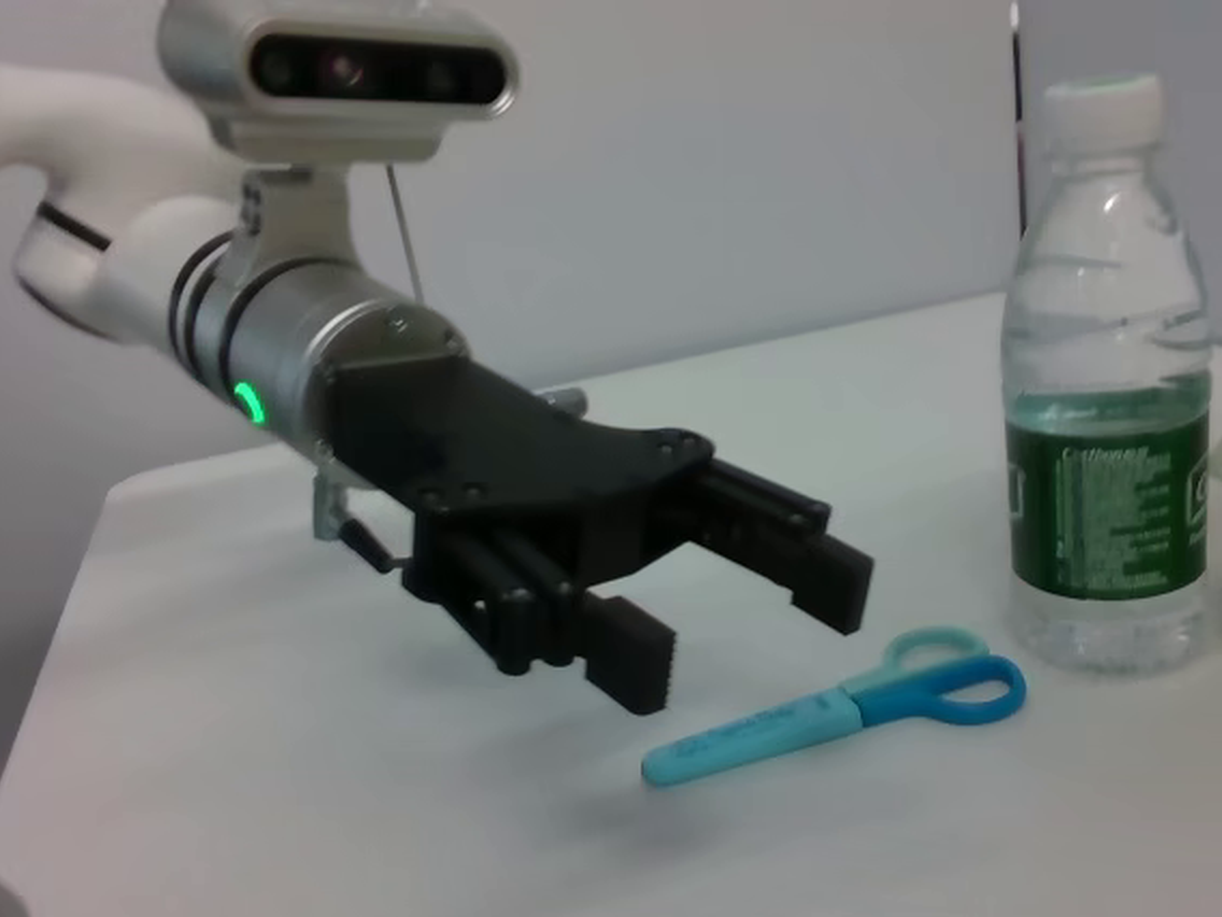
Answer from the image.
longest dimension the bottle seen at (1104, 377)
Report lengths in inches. I'd guess 7 in.
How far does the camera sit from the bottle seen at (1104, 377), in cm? The depth is 37 cm.
